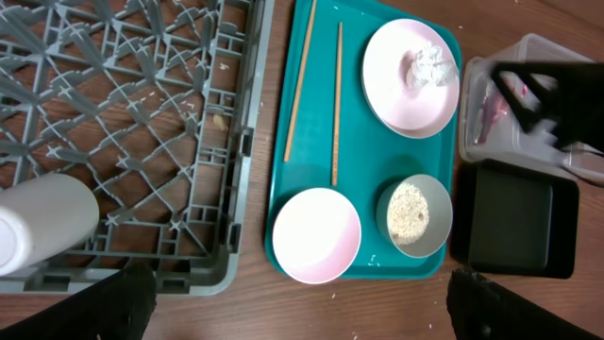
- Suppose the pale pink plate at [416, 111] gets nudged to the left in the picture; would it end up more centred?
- Yes.
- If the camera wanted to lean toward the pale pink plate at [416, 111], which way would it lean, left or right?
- Right.
